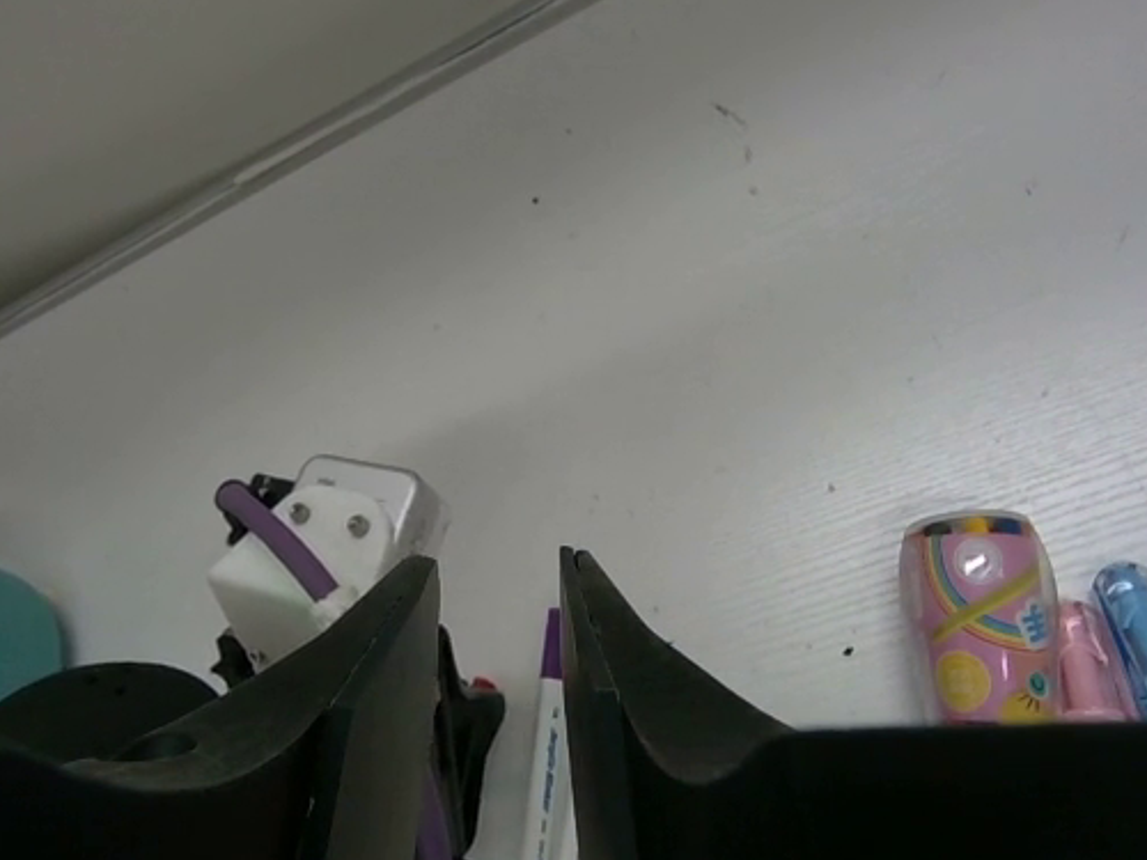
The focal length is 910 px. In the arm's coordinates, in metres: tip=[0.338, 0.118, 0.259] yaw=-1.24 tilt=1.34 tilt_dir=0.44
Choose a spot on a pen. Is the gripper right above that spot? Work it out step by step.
Pen: at (549, 764)
Spot straight below the gripper: (786, 745)
Error right in the image ≈ -0.096 m
Error up in the image ≈ -0.001 m
Image right, in the arm's axes = (cos(yaw), sin(yaw)) = (cos(-1.24), sin(-1.24)) = (0.325, -0.946)
Image up, in the arm's axes = (-sin(yaw), cos(yaw)) = (0.946, 0.325)
Move = error right · image right + error up · image up = -0.096 · (0.325, -0.946) + (-0.001) · (0.946, 0.325) = (-0.032, 0.090) m
Goal = tip + move = (0.338, 0.118) + (-0.032, 0.090) = (0.306, 0.208) m
Length of the move = √((-0.032)² + 0.090²) = 0.096 m
Lined up (within 0.02 m)? 0.096 ≥ 0.02, so no
